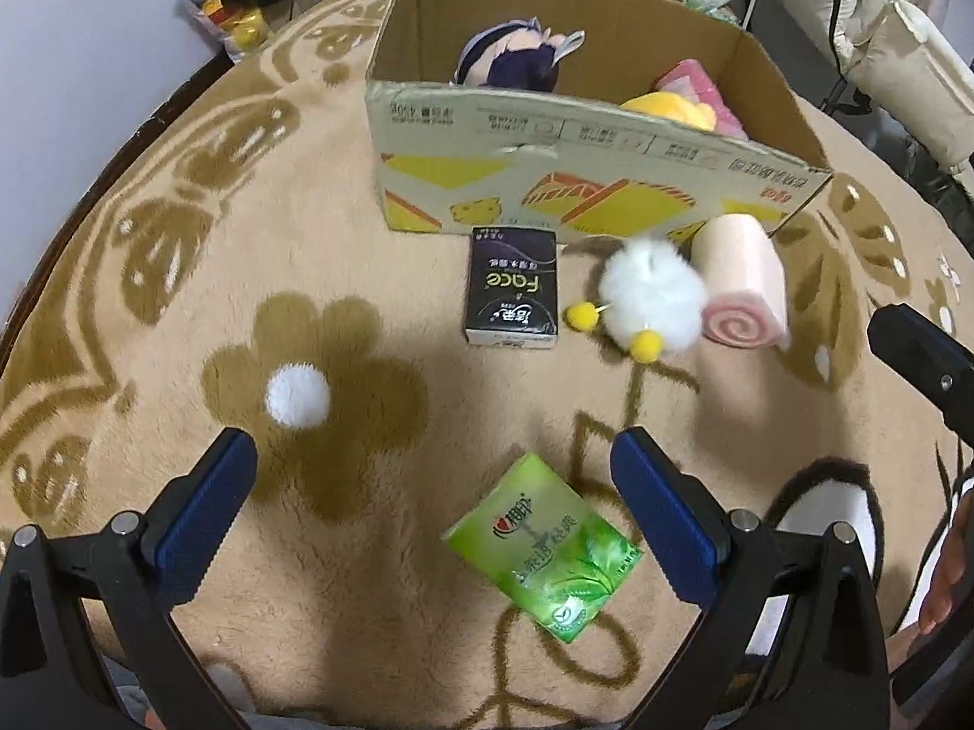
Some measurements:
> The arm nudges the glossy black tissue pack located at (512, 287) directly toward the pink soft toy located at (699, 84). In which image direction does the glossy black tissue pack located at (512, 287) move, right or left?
right
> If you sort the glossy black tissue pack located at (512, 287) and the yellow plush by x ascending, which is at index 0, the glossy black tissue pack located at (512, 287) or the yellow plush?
the glossy black tissue pack
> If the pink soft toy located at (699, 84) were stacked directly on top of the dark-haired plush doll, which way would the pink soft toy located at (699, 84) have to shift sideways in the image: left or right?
left
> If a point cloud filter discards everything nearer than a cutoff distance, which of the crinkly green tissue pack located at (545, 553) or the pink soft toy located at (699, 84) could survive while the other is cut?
the pink soft toy
